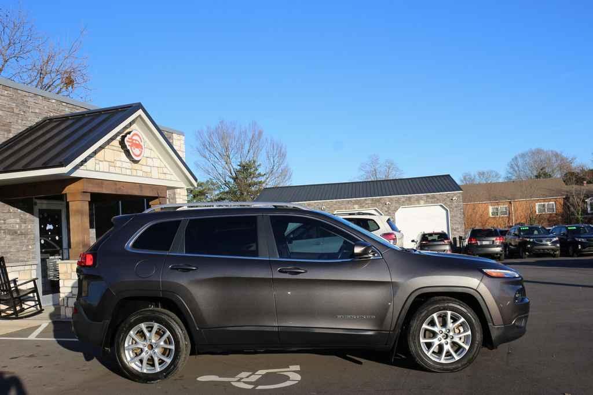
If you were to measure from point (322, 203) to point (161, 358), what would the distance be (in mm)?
32398

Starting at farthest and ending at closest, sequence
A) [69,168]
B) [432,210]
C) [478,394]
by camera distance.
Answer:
[432,210] > [69,168] > [478,394]

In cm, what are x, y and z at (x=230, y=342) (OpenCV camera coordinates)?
(-71, 155, 571)

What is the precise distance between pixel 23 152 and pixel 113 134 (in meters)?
1.85

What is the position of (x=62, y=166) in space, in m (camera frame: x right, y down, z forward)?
(-4.37, -0.58, 9.92)

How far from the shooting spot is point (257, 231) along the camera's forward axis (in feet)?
19.6

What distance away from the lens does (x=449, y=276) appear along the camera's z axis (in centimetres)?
567

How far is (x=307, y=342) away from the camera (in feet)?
18.5

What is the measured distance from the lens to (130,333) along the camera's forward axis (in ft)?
19.1

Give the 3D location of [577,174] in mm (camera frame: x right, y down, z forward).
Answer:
(25061, -2069, 47469)

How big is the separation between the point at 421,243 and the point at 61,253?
13.3 metres

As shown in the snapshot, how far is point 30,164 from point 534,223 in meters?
44.6

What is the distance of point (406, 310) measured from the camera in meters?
5.63

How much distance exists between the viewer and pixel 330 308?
5621 mm

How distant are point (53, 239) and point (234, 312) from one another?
946 centimetres

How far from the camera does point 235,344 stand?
571 cm

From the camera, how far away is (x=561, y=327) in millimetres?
7617

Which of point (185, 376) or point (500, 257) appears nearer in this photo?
point (185, 376)

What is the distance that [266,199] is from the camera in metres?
41.2

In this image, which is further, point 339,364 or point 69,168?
point 69,168

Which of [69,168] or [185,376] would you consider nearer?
[185,376]

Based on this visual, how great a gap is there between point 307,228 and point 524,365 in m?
2.82

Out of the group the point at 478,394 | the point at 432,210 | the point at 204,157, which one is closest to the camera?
the point at 478,394
